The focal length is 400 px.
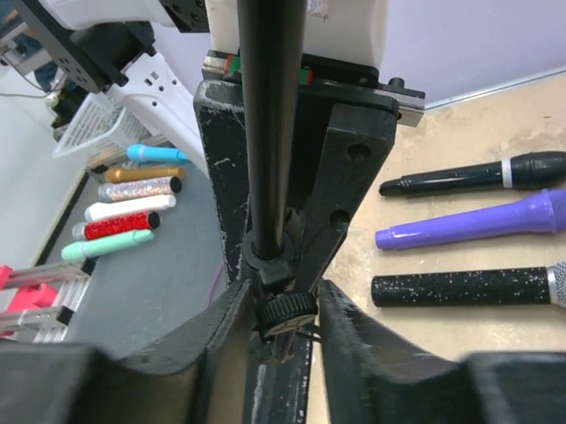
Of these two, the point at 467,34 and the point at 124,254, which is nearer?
the point at 467,34

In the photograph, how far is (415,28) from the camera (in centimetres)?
63.7

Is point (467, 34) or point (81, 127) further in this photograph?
point (81, 127)

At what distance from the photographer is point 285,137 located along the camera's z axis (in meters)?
0.088

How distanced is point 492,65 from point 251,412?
645 millimetres

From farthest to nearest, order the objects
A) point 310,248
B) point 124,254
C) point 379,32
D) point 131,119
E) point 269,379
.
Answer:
point 131,119
point 124,254
point 269,379
point 310,248
point 379,32

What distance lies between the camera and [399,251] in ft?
1.752

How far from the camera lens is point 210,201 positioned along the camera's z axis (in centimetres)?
78.8

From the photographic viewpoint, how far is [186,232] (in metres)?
0.763

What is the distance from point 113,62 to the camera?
1.360ft

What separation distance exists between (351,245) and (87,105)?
44.15 inches

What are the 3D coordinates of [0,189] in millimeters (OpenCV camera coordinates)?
(-1714, -137, 2436)

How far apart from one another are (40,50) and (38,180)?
6.404 feet

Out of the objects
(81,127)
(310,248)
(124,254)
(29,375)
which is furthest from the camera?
(81,127)

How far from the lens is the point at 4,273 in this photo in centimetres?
91.8

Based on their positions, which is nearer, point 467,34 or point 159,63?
point 159,63

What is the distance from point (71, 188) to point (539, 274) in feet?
10.208

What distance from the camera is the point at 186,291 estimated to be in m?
0.666

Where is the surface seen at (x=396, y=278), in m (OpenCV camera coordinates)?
(0.136, 0.080, 0.478)

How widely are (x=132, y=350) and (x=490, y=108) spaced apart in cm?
68.1

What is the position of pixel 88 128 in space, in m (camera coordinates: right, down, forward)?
(-0.624, -0.267, 1.290)

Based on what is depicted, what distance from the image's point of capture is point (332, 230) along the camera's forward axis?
15.9cm

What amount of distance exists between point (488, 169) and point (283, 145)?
1.615ft
